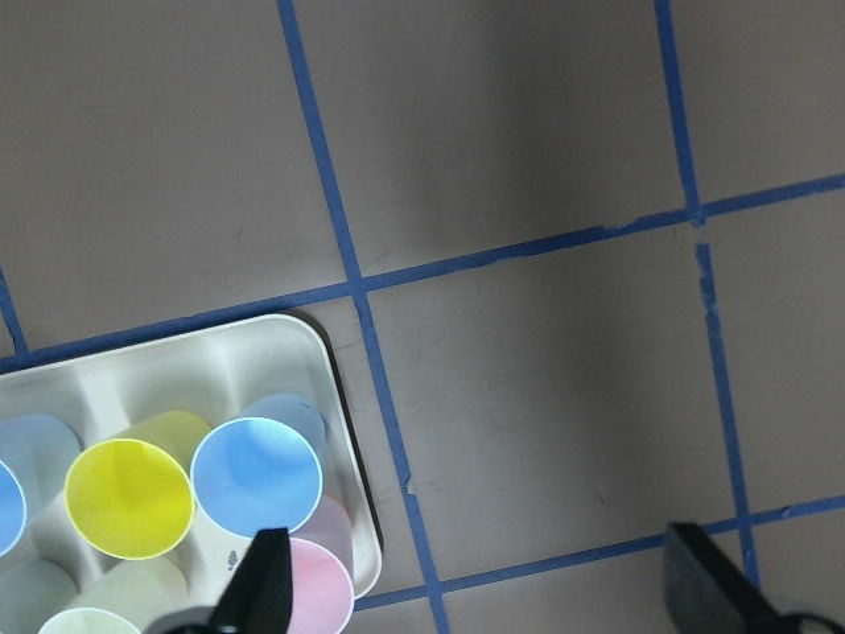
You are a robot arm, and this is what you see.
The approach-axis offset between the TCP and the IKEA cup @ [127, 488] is 21.2 centimetres.
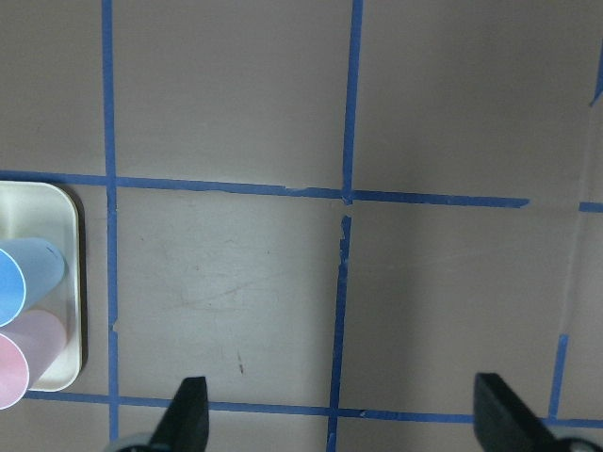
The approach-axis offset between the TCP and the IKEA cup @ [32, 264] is 23.5 centimetres.
